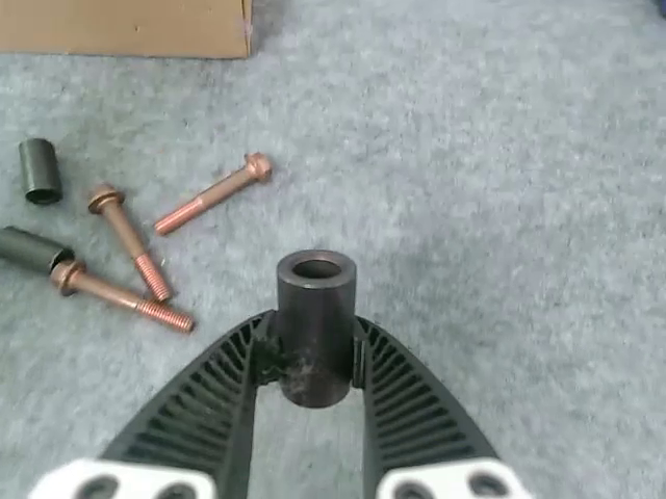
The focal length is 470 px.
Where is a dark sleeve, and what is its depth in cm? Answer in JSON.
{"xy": [314, 296], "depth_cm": 11.3}
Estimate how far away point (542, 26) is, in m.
0.378
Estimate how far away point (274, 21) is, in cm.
34.3
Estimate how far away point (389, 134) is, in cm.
31.7
